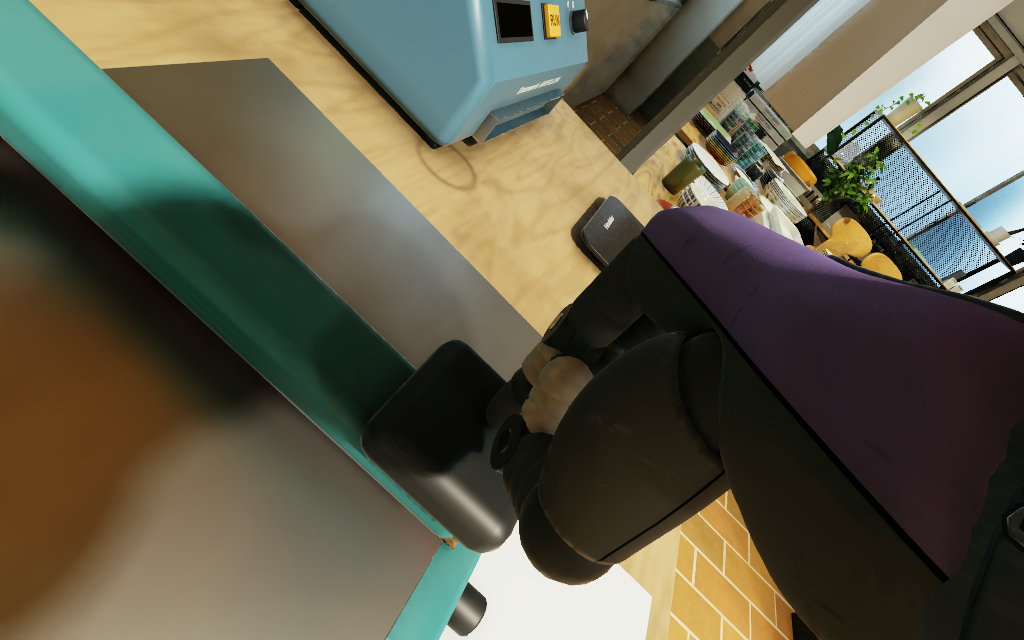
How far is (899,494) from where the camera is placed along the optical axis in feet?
0.158

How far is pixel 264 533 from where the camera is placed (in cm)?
16.8

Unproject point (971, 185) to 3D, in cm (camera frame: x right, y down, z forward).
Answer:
(412.4, -120.7, 441.3)

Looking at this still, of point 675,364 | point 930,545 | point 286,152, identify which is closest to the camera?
point 930,545

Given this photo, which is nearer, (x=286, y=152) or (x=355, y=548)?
(x=355, y=548)

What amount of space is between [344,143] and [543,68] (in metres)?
0.300

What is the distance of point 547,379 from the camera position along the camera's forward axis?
0.444 feet

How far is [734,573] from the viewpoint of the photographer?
1.872 m

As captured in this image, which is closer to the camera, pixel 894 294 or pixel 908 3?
pixel 894 294

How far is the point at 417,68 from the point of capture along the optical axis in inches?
16.92

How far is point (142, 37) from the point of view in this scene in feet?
1.060

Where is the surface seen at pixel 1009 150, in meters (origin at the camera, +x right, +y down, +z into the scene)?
(4.256, -1.450, 4.206)

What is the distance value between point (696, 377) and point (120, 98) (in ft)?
0.717

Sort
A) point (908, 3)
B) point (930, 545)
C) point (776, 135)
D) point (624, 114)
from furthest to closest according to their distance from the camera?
point (624, 114) → point (776, 135) → point (908, 3) → point (930, 545)

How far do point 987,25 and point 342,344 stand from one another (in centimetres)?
575.4

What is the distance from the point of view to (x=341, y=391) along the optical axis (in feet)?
0.558

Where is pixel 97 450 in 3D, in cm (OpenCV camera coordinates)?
(-12.8, 4.0, 15.2)

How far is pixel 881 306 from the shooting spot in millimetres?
61

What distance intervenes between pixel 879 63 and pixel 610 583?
0.908m

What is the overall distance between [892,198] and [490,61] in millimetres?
5463

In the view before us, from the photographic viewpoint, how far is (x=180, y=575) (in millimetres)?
149

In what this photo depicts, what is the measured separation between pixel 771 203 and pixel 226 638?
2.615 m

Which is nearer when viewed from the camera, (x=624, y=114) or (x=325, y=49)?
(x=325, y=49)
